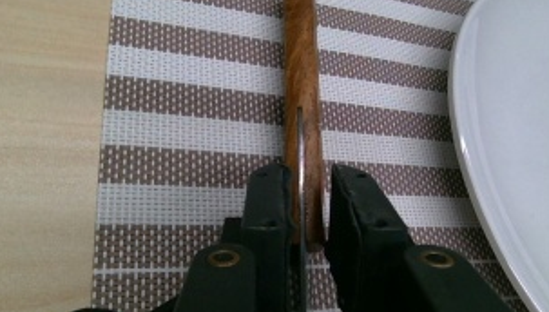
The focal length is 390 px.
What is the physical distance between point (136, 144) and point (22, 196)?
0.031 meters

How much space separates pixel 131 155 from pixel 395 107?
96 mm

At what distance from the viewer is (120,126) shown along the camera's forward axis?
11.4 centimetres

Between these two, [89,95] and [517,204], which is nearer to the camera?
[89,95]

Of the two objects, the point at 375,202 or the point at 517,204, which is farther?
the point at 517,204

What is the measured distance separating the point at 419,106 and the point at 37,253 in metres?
0.136

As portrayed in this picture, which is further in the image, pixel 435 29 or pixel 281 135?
pixel 435 29

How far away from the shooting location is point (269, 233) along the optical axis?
2.86 inches

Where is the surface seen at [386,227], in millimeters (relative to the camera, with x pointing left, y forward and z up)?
(-21, 74, -14)

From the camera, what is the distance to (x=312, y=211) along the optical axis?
0.098 meters

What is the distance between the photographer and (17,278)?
0.091m

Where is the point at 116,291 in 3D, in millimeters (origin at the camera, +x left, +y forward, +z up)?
(39, 96, -34)

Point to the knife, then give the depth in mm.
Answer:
(299,62), 115 mm

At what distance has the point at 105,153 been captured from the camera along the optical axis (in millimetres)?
109

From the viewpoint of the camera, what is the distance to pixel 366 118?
0.144 meters

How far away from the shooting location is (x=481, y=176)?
126mm

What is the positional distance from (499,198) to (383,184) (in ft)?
0.122

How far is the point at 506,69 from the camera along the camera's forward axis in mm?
169
